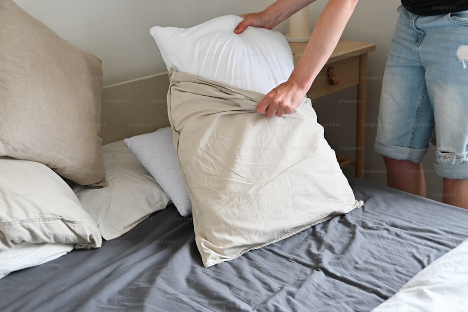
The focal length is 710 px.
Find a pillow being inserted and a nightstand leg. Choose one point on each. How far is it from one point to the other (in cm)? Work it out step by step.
Pillow being inserted: at (227, 53), depth: about 209.4 cm
Nightstand leg: at (361, 117), depth: about 265.5 cm
Difference across the image: about 51.6 cm
Depth difference = 265.5 - 209.4 = 56.1 cm
Total distance = sqrt(difference across the image^2 + depth difference^2) = sqrt(51.6^2 + 56.1^2) = 76.2 cm
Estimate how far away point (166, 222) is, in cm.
204.8
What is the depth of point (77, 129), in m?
2.059
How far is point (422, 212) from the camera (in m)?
1.993
